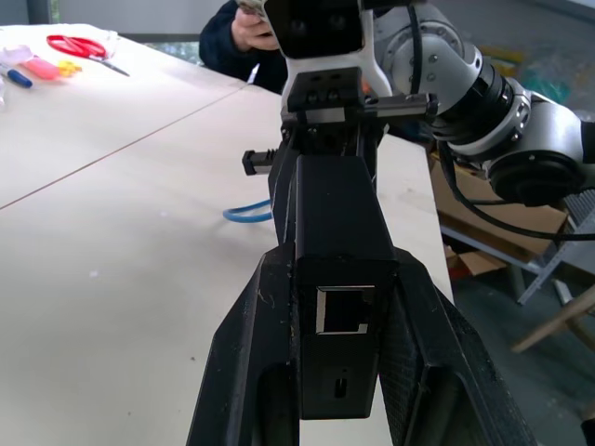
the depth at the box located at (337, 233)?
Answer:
0.079 m or so.
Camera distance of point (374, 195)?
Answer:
0.095 m, roughly.
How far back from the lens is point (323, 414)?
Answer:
Around 0.091 m.
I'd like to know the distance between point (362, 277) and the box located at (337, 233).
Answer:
Close to 0.012 m.
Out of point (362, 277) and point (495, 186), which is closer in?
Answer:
Pretty sure it's point (362, 277).
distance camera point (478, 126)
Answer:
Approximately 0.256 m.
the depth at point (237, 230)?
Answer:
About 0.329 m.
